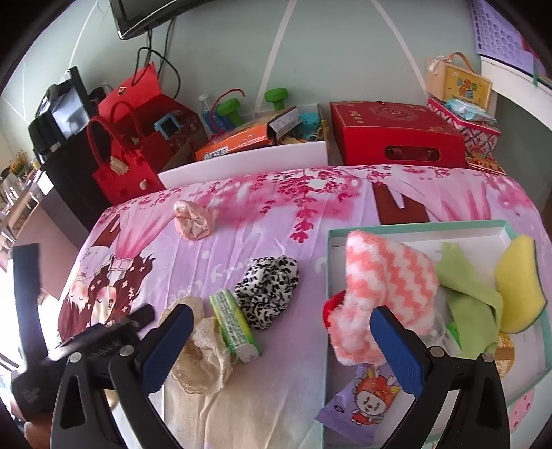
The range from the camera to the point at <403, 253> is 14.0 cm.
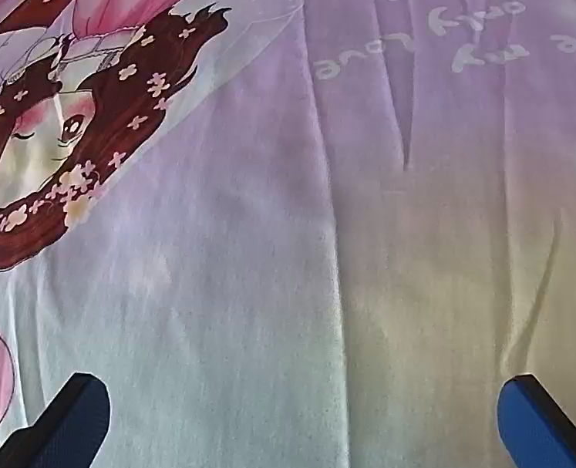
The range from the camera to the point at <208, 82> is 23.7 cm.
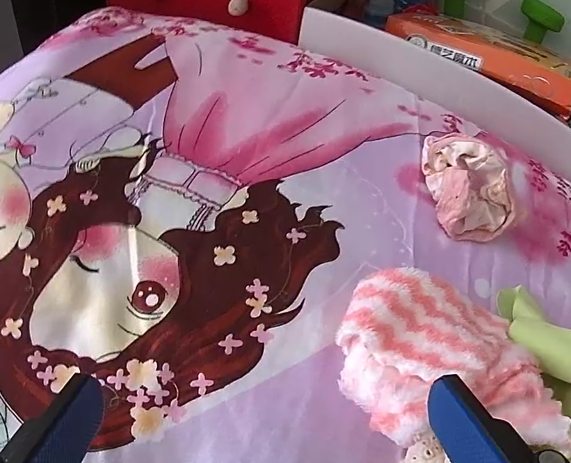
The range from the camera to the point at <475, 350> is 15.4 cm.
